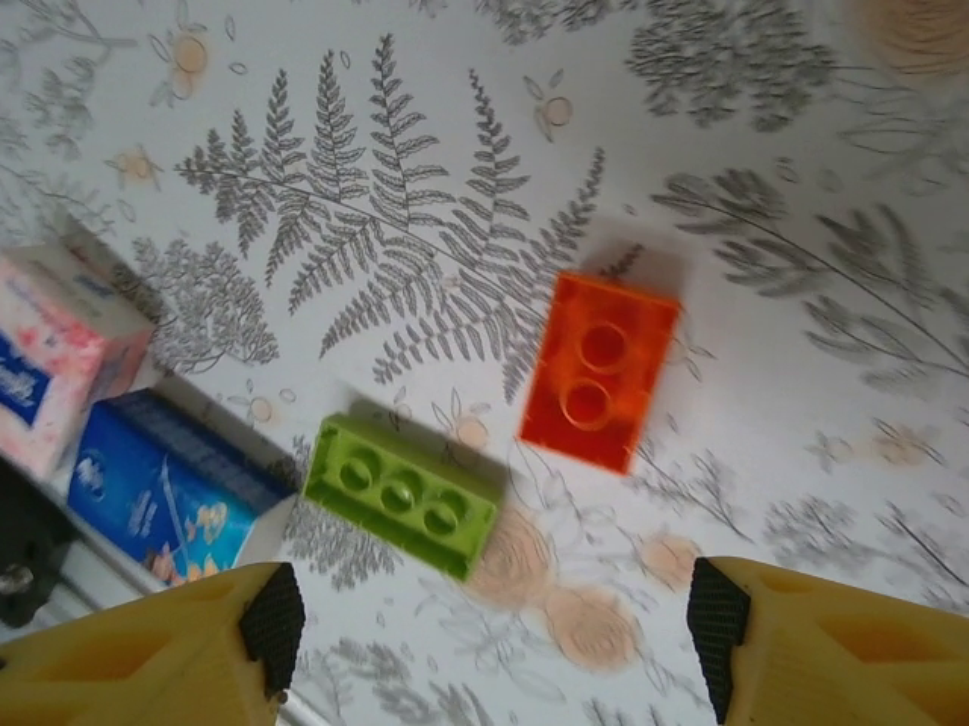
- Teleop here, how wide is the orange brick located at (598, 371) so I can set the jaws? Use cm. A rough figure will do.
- 3 centimeters
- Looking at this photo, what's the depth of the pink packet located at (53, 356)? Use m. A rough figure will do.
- 0.20 meters
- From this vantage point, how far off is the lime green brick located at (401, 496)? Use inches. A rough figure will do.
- 8 inches
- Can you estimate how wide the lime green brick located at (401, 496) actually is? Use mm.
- 33 millimeters
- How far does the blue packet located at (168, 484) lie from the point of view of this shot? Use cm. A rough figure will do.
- 20 centimeters
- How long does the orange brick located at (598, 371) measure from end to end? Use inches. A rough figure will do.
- 2 inches
